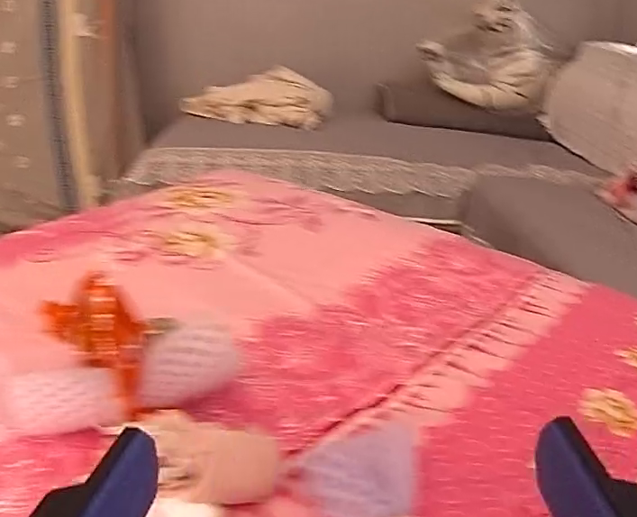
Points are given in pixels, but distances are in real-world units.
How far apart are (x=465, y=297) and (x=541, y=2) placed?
230.8cm

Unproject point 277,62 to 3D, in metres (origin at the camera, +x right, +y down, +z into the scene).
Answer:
(-0.185, -0.850, 2.299)

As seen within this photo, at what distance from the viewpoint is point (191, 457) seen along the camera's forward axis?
0.255m

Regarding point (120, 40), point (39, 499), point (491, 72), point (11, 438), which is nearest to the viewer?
point (39, 499)

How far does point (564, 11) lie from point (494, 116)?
0.755 metres

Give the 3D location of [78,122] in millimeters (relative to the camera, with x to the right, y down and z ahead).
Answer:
(-872, -500, 1842)

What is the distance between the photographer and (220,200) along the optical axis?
733mm

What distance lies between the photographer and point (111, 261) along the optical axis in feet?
1.818

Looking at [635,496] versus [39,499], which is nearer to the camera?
[635,496]

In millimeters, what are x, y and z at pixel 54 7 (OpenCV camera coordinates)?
(-945, -898, 1671)

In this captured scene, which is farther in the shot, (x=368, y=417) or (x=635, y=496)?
(x=368, y=417)

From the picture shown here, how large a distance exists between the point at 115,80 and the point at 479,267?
5.679 feet

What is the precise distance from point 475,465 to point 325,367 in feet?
0.463

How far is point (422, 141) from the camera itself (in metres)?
1.863

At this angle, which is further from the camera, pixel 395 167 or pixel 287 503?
pixel 395 167

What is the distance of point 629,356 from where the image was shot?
40.8 cm

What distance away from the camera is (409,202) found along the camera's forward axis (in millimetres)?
1544

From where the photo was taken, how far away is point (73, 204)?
6.406ft

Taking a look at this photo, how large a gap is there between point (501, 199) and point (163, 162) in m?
0.909

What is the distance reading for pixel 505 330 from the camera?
1.507 ft

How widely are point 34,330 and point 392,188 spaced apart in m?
1.223

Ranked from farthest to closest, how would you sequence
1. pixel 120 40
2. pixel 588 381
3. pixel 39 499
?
pixel 120 40
pixel 588 381
pixel 39 499

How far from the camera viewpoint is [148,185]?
4.890 feet
